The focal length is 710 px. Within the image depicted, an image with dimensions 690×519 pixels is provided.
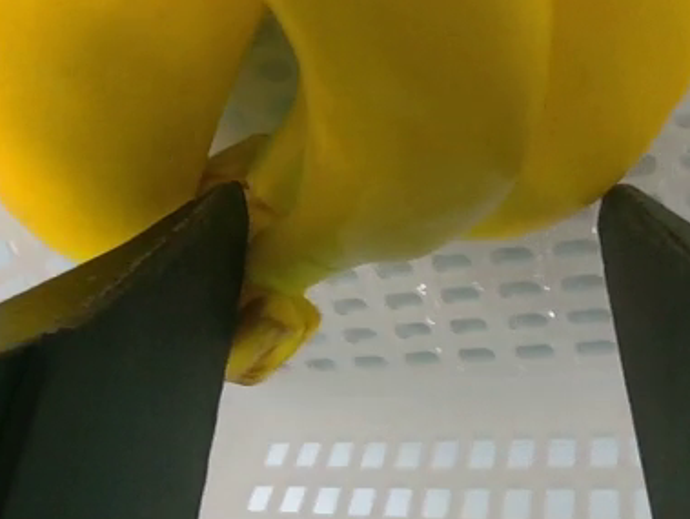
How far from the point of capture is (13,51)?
0.116 meters

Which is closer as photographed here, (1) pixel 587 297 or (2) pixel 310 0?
(2) pixel 310 0

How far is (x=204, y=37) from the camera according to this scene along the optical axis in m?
0.116

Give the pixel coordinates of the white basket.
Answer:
(450, 501)

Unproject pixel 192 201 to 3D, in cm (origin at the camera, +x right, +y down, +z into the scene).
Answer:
(-2.8, -1.2, 13.8)

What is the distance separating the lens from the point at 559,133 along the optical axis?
0.396 ft

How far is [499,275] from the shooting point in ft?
0.606

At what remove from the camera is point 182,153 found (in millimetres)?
133

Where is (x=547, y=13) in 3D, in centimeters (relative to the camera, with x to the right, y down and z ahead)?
(3.0, -3.7, 10.2)

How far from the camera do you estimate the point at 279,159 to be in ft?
0.450

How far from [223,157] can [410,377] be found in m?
0.098

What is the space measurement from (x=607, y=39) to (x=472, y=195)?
1.37 inches

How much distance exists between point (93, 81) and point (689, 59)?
0.097 metres

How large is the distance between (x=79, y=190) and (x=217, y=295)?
33mm

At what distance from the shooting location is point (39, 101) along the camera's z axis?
0.121m

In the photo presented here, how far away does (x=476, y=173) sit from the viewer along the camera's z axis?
120 mm

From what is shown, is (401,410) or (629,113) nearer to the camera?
(629,113)

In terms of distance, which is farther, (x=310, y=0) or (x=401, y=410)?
(x=401, y=410)
